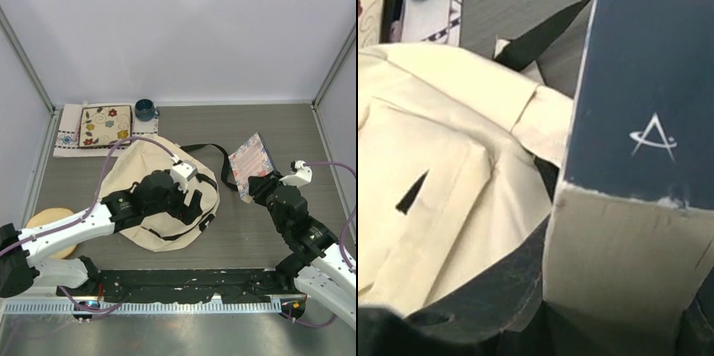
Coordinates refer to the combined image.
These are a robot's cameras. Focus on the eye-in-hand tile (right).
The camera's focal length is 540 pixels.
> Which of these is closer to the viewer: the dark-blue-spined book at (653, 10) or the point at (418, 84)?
the dark-blue-spined book at (653, 10)
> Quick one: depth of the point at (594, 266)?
about 8.2 cm
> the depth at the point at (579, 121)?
about 7.9 cm
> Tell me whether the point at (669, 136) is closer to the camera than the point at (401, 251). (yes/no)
yes
